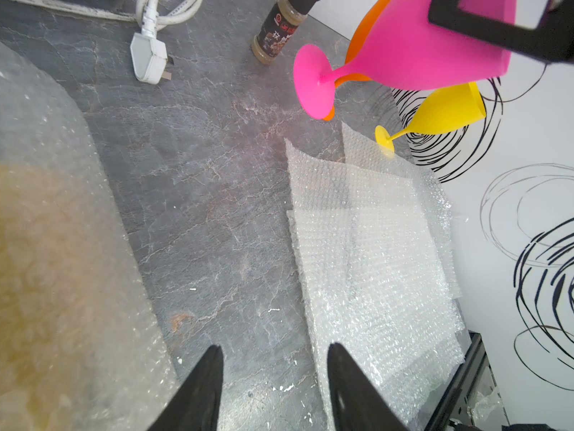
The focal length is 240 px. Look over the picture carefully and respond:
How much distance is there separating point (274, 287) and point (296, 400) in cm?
10.8

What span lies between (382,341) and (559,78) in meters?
0.584

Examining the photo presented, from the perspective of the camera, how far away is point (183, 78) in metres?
0.248

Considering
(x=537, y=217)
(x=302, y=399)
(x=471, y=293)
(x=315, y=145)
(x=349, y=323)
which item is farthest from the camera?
(x=471, y=293)

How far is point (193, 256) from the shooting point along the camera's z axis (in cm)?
21.3

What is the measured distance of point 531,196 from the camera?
0.533 metres

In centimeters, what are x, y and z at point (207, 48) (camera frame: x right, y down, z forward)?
(-9.3, -18.3, 27.8)

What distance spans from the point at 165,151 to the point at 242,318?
0.165m

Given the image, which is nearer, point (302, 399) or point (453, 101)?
point (302, 399)

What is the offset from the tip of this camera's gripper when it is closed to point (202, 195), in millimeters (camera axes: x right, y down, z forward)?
(-78, -69, 137)

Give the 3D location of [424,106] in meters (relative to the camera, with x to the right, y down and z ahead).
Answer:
(0.252, -0.187, 0.456)

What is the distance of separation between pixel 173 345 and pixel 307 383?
15.3cm

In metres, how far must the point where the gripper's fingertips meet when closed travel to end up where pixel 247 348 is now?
0.150

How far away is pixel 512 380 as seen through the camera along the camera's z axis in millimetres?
581

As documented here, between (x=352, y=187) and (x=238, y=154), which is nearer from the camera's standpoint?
(x=238, y=154)

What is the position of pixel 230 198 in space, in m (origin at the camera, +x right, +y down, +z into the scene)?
(-0.060, -0.017, 0.251)

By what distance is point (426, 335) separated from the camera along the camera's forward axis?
0.437 meters

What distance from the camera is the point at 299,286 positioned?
28.3 cm

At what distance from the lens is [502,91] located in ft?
1.813

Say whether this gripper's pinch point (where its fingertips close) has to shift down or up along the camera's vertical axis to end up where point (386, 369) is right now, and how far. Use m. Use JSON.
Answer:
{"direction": "down", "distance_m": 0.152}

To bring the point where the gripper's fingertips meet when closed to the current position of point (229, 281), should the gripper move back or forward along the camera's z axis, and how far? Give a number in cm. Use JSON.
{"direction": "forward", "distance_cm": 13.5}

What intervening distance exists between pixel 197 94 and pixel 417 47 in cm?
21.0

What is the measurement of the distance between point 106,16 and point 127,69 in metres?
0.043

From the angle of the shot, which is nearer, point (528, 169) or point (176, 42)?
point (176, 42)

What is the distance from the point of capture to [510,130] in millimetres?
548

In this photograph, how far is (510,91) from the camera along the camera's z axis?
1.776 ft

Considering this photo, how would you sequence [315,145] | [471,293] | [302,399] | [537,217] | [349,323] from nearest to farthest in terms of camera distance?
[302,399]
[349,323]
[315,145]
[537,217]
[471,293]
